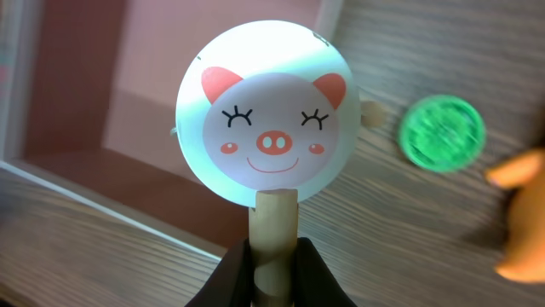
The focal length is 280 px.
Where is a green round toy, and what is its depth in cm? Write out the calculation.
Position in the image: (444, 131)
Endpoints: (442, 95), (442, 171)
Size in pixels = 171 - 95 = 76 px
Physical size: about 5.2 cm
Depth = focal length * physical size / size in pixels = 280 * 5.2 / 76 = 19.2 cm
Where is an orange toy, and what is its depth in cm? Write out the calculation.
Position in the image: (521, 173)
Endpoints: (515, 158), (515, 280)
Size in pixels = 280 - 158 = 122 px
Physical size: about 8.2 cm
Depth = focal length * physical size / size in pixels = 280 * 8.2 / 122 = 18.8 cm
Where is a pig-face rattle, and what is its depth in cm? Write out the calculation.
Position in the image: (267, 107)
Endpoints: (177, 122), (358, 102)
Size in pixels = sqrt((358 - 177)^2 + (122 - 102)^2) = 182 px
Physical size: about 5.5 cm
Depth = focal length * physical size / size in pixels = 280 * 5.5 / 182 = 8.5 cm
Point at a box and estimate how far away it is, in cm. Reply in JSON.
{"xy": [99, 54], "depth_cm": 23.2}
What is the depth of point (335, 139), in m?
0.09
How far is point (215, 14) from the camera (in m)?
0.23
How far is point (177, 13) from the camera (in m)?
0.24
